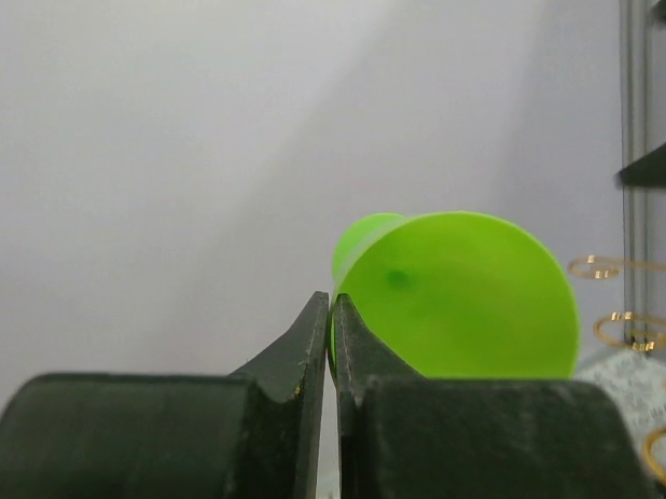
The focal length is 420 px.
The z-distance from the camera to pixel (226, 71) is 47.7cm.
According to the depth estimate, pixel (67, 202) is 44.9cm from the camera.
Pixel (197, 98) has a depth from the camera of 47.2cm.
